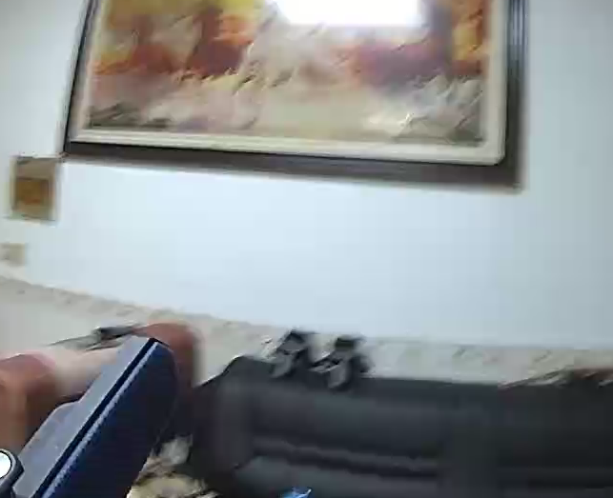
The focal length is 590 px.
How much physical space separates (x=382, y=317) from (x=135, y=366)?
1937 mm

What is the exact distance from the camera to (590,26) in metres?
1.809

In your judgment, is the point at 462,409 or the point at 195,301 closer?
the point at 462,409

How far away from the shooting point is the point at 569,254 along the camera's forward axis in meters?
1.843

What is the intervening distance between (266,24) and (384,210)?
0.845m

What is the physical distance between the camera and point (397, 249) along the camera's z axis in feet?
6.553

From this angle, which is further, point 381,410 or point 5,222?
point 5,222

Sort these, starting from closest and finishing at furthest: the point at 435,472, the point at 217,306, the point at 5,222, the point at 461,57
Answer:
the point at 435,472 → the point at 461,57 → the point at 217,306 → the point at 5,222

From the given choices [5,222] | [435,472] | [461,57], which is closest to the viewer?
[435,472]

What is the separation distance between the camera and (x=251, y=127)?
6.982 ft

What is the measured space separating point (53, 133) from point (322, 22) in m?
1.257

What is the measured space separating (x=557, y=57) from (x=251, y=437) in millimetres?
1660

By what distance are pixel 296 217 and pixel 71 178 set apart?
101.1 centimetres

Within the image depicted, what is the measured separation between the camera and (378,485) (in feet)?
5.504

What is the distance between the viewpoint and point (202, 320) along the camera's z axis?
7.151 feet

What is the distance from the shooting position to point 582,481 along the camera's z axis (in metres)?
1.569

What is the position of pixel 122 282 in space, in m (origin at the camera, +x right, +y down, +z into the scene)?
(-0.737, 0.146, 2.270)

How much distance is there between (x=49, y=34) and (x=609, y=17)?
7.810 ft

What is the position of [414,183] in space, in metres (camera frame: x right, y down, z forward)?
(0.367, -0.224, 1.978)

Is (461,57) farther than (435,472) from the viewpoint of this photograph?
Yes

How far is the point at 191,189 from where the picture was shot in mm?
2193

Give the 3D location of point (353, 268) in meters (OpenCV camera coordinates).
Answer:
(0.160, 0.066, 2.038)

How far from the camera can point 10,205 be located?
243.2 centimetres
